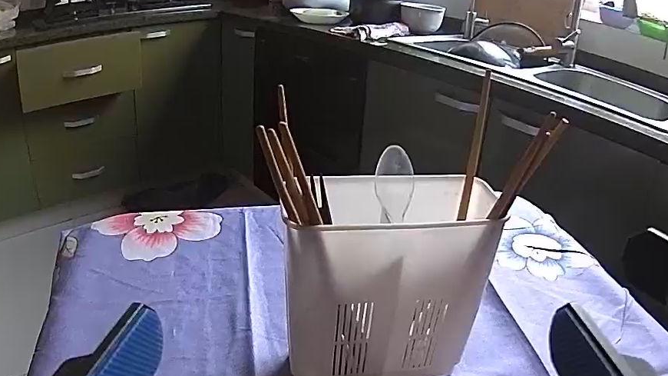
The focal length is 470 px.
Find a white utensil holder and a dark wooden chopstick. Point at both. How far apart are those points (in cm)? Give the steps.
White utensil holder: pixel (382, 303), depth: about 29.9 cm
Dark wooden chopstick: pixel (467, 184), depth: about 33.1 cm
Offset across the image: about 9.9 cm
Depth offset = 33.1 - 29.9 = 3.2 cm
Straight-line distance = sqrt(offset across the image^2 + depth offset^2) = sqrt(9.9^2 + 3.2^2) = 10.4 cm
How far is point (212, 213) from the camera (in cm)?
55.4
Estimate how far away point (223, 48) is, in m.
1.872
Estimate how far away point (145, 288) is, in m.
0.420
